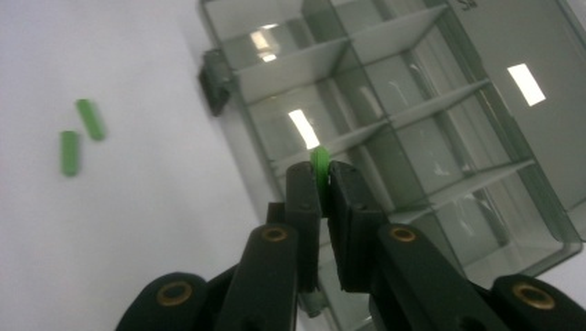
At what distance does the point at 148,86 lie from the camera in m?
0.180

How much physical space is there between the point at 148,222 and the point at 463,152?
19.7 centimetres

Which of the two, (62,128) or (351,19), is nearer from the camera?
(62,128)

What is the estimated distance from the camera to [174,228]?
0.545 ft

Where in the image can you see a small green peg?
(318, 162)

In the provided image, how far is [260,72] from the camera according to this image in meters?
0.150

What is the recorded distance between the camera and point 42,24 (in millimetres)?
180

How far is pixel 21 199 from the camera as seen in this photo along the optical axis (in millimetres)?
161

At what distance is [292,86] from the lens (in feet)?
0.598

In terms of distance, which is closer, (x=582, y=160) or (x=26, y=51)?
(x=26, y=51)

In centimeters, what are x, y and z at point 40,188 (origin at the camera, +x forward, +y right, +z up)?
(16.3, -13.7, -1.3)

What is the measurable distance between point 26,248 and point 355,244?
7.04 inches

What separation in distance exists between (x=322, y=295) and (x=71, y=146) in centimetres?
15.5

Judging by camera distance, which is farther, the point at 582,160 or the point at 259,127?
the point at 582,160

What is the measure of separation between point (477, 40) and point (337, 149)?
14.1 centimetres

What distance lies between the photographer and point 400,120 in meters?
0.165

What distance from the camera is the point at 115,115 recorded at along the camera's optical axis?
0.174 metres

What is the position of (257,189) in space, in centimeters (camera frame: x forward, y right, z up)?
(17.5, -2.0, -1.4)
